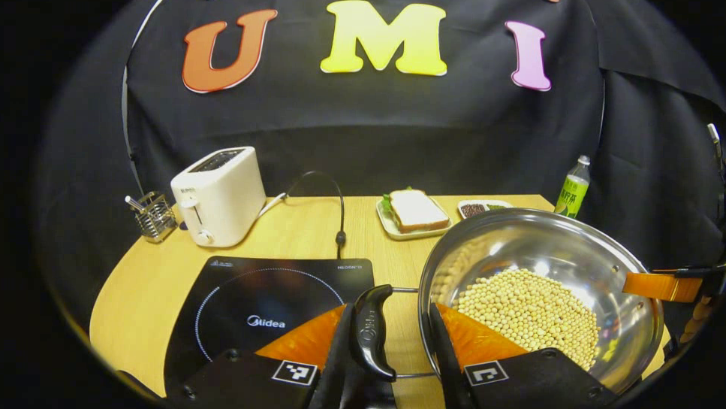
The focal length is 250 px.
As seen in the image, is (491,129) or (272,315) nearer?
(272,315)

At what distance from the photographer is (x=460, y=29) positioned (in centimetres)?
46.9

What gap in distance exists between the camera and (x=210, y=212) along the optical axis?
37.0cm

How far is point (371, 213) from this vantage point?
53.7cm

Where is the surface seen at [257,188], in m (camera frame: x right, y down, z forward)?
(-0.255, -0.043, 0.539)

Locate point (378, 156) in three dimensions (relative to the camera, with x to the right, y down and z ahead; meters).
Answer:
(0.040, -0.152, 0.661)

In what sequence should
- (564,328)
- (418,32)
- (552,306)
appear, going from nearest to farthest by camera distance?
(564,328), (552,306), (418,32)

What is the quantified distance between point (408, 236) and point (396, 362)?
0.875 ft

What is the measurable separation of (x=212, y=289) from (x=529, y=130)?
0.881 m

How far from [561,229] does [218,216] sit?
20.66 inches

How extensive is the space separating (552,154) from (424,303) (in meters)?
0.790

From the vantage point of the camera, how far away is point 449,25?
46.6 centimetres

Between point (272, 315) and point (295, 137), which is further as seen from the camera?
point (295, 137)

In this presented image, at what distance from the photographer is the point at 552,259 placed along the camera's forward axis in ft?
0.701

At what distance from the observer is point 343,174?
68.3 centimetres

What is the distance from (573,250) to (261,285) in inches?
15.71

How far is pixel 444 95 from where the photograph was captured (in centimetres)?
56.8

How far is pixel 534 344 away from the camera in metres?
0.138

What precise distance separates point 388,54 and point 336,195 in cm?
47.5

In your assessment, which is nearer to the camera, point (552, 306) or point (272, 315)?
point (552, 306)

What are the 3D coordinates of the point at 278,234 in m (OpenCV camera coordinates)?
(-0.175, 0.068, 0.467)

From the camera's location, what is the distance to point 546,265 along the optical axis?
0.215 m

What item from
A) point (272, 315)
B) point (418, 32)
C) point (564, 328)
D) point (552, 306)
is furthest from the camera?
point (418, 32)
